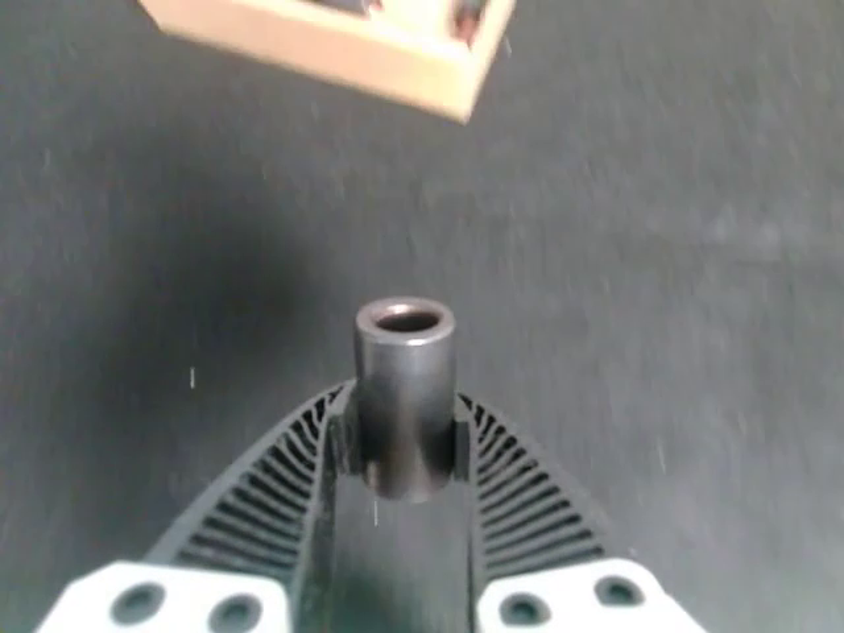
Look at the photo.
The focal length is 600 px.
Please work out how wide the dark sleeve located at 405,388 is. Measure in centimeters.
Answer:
2.1 centimeters.
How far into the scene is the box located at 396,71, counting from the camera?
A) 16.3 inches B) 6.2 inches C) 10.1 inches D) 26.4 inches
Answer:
C
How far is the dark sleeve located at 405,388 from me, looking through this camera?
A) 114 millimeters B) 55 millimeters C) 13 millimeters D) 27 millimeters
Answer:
A
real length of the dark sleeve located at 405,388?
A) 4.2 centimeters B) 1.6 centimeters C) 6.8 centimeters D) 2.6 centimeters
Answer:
A
